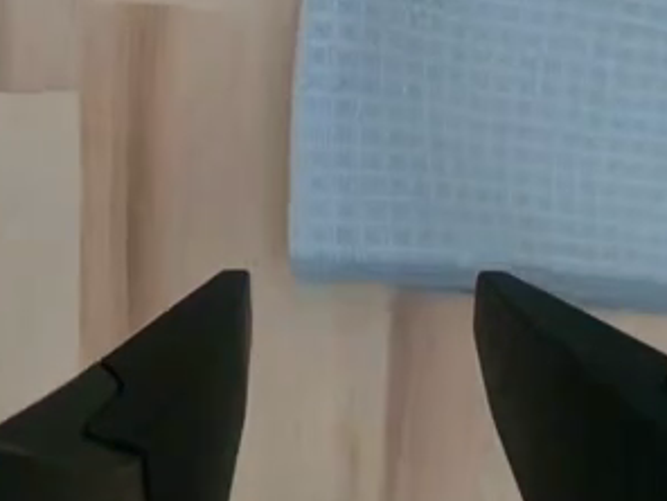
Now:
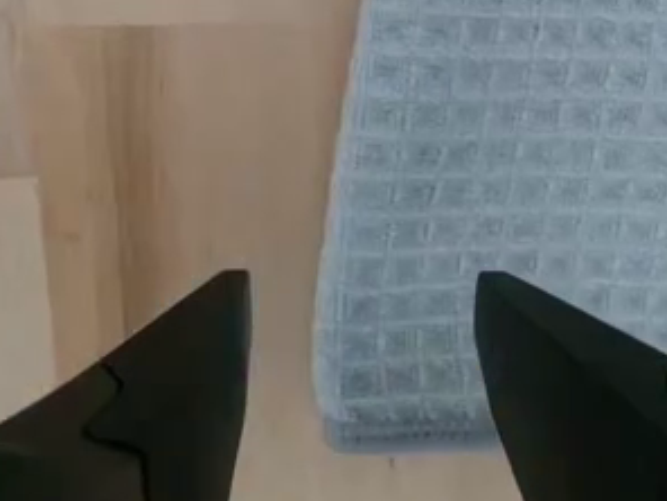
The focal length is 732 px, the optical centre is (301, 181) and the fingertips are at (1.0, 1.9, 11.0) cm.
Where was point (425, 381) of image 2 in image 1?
[363, 238]
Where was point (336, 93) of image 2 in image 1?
[287, 51]
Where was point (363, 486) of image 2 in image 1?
[316, 307]
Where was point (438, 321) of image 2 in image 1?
[373, 199]
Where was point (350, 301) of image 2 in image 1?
[310, 178]
